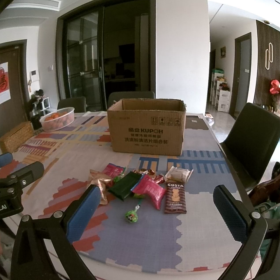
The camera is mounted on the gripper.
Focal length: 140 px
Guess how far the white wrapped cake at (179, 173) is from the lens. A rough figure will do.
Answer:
13 in or so.
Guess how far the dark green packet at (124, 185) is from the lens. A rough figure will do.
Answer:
12 in or so.
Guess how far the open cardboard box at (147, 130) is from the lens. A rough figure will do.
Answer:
16 in or so.
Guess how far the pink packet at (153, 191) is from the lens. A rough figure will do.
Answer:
11 in or so.
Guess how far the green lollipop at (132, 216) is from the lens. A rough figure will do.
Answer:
9 in or so.
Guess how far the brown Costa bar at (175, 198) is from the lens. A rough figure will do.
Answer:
11 in or so.
